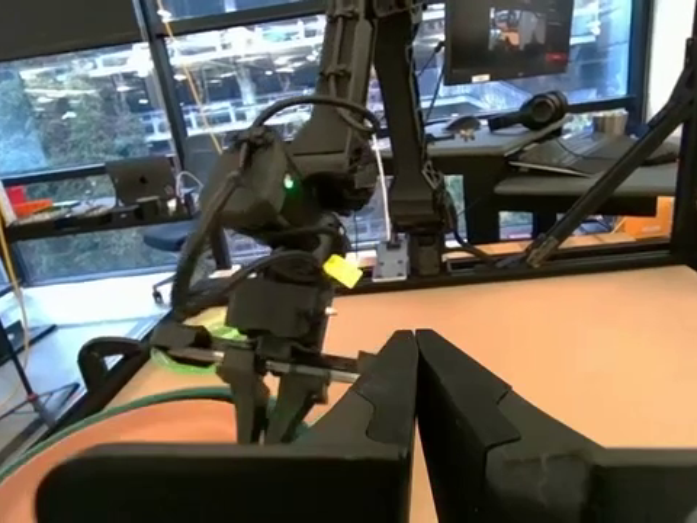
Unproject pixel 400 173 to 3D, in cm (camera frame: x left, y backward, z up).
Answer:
(-6.9, -62.4, 11.7)

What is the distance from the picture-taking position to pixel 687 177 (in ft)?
1.983

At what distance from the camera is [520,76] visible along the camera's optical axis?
1126 millimetres

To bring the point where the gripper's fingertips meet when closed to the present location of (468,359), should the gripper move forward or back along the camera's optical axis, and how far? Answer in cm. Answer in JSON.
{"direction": "back", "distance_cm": 2.3}

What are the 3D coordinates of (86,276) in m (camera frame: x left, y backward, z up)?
(1.857, -3.386, -0.108)

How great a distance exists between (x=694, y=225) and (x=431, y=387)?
2.331ft

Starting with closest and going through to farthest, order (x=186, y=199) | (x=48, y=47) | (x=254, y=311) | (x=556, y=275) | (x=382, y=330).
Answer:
(x=254, y=311) → (x=382, y=330) → (x=556, y=275) → (x=186, y=199) → (x=48, y=47)

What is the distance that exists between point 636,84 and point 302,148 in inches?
131.09

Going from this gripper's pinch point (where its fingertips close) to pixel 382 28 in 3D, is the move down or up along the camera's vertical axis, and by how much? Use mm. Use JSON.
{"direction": "up", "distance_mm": 278}

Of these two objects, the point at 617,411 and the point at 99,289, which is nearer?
the point at 617,411

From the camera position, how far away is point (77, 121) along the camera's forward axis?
314.6 centimetres

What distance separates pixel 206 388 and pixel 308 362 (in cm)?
14.9

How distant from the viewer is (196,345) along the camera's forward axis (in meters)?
0.339

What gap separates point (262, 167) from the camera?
321 mm

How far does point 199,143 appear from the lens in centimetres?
317.8

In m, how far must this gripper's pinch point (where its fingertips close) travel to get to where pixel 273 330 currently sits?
0.216

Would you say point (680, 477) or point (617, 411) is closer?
point (680, 477)

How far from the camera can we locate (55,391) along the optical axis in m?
2.090

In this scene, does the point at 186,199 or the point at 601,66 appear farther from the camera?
the point at 601,66

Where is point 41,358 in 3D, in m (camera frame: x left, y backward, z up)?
(1.557, -2.421, -0.490)

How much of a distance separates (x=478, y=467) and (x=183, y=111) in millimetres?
3416

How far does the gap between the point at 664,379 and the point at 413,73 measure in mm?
420

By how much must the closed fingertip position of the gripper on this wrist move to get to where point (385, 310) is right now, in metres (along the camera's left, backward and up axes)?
(-0.035, -0.518, -0.045)

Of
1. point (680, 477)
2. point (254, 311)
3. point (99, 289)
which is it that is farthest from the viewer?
point (99, 289)

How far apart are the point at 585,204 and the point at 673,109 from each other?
0.152 meters

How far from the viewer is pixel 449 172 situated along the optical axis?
3.318 feet

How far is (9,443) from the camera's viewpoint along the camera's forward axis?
179.6cm
